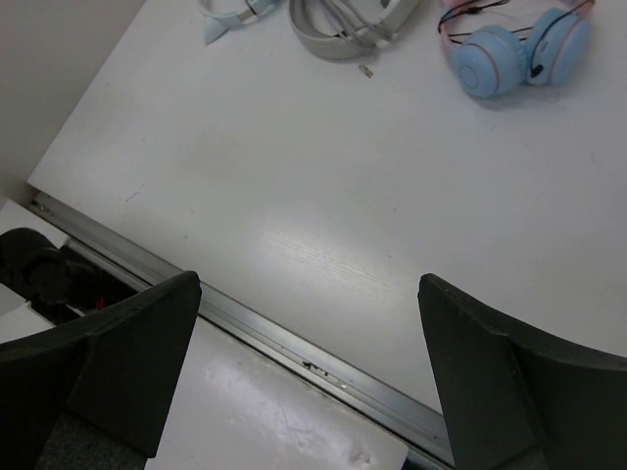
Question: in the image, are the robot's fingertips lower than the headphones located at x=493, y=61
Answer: Yes.

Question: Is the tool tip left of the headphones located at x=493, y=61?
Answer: Yes.

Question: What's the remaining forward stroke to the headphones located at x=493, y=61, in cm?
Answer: 35.5

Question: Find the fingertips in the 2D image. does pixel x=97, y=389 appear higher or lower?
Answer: Lower.

